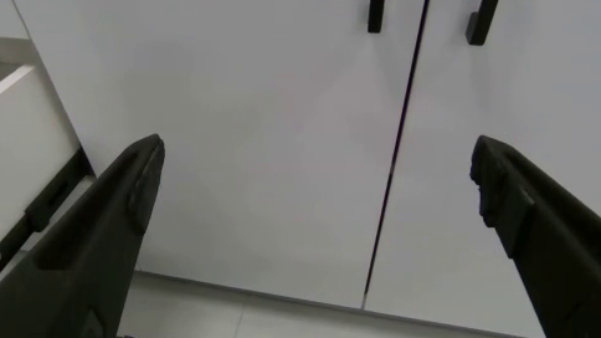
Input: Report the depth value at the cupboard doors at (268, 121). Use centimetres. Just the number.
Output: 43.7
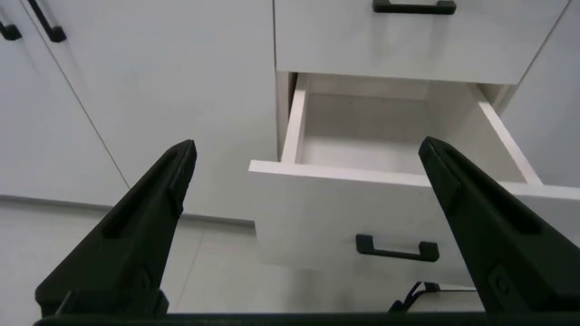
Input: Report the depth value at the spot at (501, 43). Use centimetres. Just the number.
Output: 42.0
